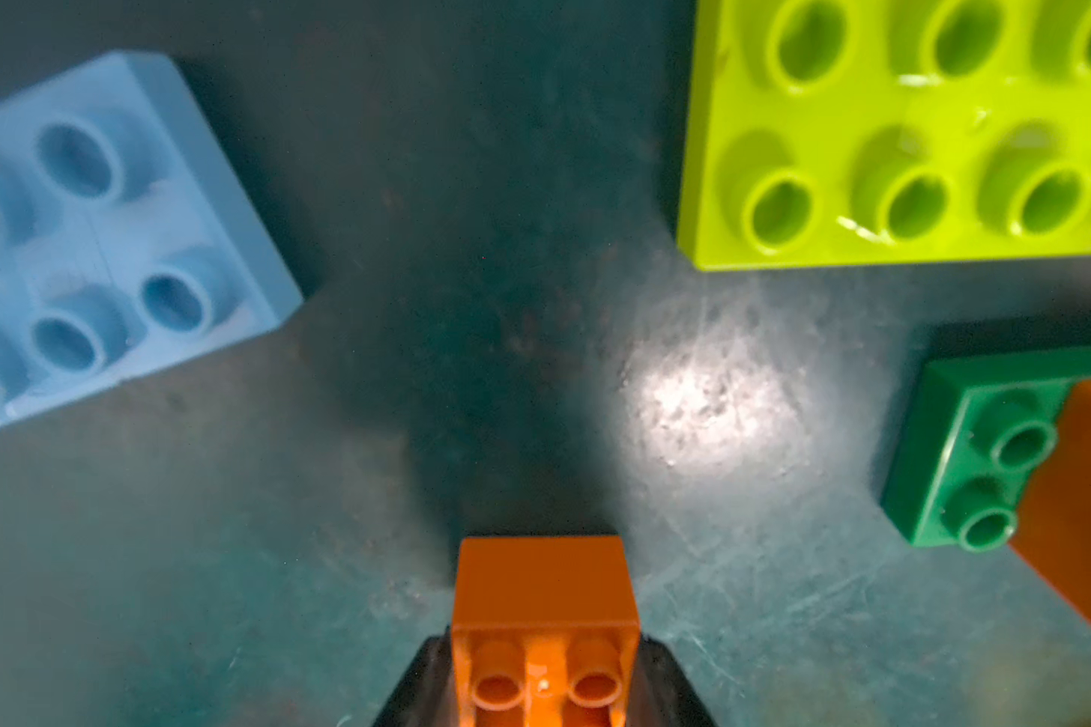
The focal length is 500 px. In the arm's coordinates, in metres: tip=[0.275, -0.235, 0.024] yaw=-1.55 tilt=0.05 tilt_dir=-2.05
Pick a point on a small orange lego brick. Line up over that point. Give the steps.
Small orange lego brick: at (545, 609)
Spot straight below the gripper: (547, 670)
Error right in the image ≈ 0.000 m
Error up in the image ≈ 0.020 m
Image right, in the arm's axes = (cos(yaw), sin(yaw)) = (cos(-1.55), sin(-1.55)) = (0.021, -1.000)
Image up, in the arm's axes = (-sin(yaw), cos(yaw)) = (1.000, 0.021)
Move = error right × image right + error up × image up = 0.000 × (0.021, -1.000) + 0.020 × (1.000, 0.021) = (0.020, 0.000) m
New position = tip + move = (0.275, -0.235) + (0.020, 0.000) = (0.295, -0.235) m
Length of the move = √(0.020² + 0.000²) = 0.02000 m
Lined up to begin with (within 0.02 m)? 0.02000 ≥ 0.02, so no
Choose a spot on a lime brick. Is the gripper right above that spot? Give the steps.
Lime brick: at (957, 111)
Spot straight below the gripper: (547, 670)
Error right in the image ≈ 0.049 m
Error up in the image ≈ 0.088 m
Image right, in the arm's axes = (cos(yaw), sin(yaw)) = (cos(-1.55), sin(-1.55)) = (0.021, -1.000)
Image up, in the arm's axes = (-sin(yaw), cos(yaw)) = (1.000, 0.021)
Move = error right × image right + error up × image up = 0.049 × (0.021, -1.000) + 0.088 × (1.000, 0.021) = (0.089, -0.047) m
New position = tip + move = (0.275, -0.235) + (0.089, -0.047) = (0.364, -0.282) m
Length of the move = √(0.089² + (-0.047)²) = 0.101 m
Lined up (within 0.02 m)? 0.101 ≥ 0.02, so no
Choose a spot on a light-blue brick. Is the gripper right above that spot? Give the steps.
Light-blue brick: at (46, 254)
Spot straight below the gripper: (547, 670)
Error right in the image ≈ -0.059 m
Error up in the image ≈ 0.074 m
Image right, in the arm's axes = (cos(yaw), sin(yaw)) = (cos(-1.55), sin(-1.55)) = (0.021, -1.000)
Image up, in the arm's axes = (-sin(yaw), cos(yaw)) = (1.000, 0.021)
Move = error right × image right + error up × image up = -0.059 × (0.021, -1.000) + 0.074 × (1.000, 0.021) = (0.073, 0.061) m
New position = tip + move = (0.275, -0.235) + (0.073, 0.061) = (0.348, -0.174) m
Length of the move = √(0.073² + 0.061²) = 0.095 m
Lined up (within 0.02 m)? 0.095 ≥ 0.02, so no
